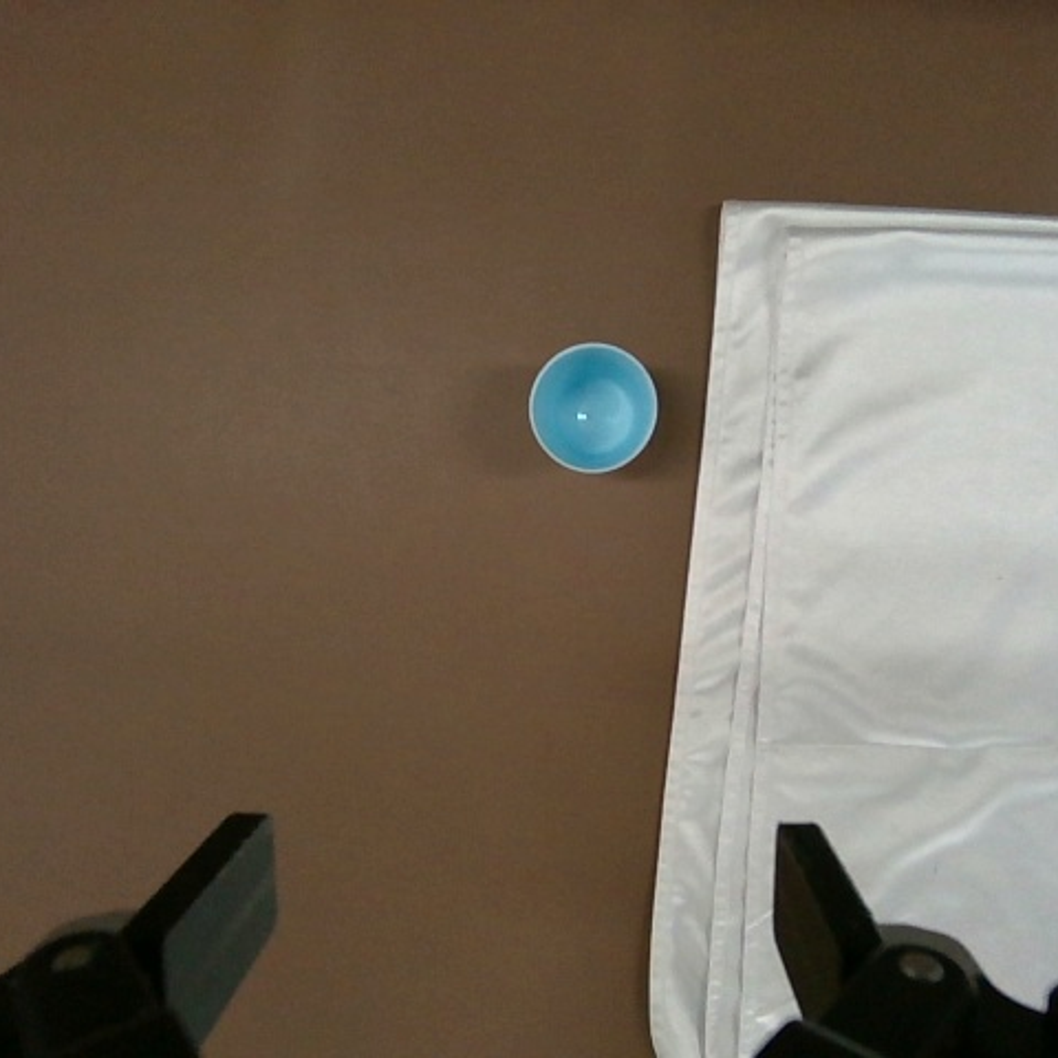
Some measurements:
Tell me whether the blue cup at (596, 395) needs to go down or up in the image to reach the cloth at (981, 633).
Down

With the gripper fingers opening to 0.038 m, is the blue cup at (596, 395) narrow enough to fit between them?
No

Could you check if the blue cup at (596, 395) is to the left or right of the cloth at (981, 633) in this image?
Left

